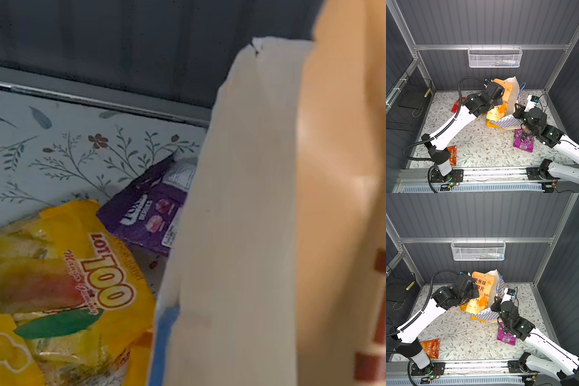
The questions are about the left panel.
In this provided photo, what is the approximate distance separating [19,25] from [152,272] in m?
0.27

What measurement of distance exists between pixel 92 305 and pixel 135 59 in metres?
0.29

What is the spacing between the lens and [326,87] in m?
0.06

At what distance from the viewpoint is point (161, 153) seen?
576 millimetres

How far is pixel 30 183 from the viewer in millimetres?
535

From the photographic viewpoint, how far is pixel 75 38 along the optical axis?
0.59m

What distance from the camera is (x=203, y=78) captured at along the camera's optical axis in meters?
0.61

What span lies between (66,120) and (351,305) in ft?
1.78

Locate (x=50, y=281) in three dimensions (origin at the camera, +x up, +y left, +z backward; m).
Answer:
(-0.071, 0.110, -0.434)

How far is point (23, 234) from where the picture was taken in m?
0.45

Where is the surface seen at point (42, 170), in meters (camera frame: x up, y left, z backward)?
(0.015, 0.139, -0.545)

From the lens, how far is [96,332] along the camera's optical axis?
1.379ft

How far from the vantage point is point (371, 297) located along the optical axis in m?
0.06

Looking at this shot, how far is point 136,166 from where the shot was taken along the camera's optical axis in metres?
0.56

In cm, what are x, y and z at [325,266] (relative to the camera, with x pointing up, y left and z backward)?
(-0.9, -1.8, -6.4)
